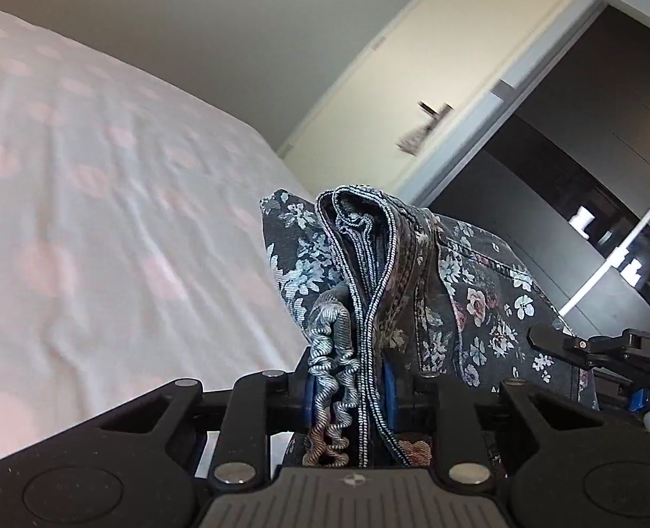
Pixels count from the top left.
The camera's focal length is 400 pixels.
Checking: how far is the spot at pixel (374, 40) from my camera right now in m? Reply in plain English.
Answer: Roughly 2.128m from the viewpoint.
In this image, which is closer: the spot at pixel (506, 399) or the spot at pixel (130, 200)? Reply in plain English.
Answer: The spot at pixel (506, 399), I think.
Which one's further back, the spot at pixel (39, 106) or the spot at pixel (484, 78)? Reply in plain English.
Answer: The spot at pixel (484, 78), it's more distant.
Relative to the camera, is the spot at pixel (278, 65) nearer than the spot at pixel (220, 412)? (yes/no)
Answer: No
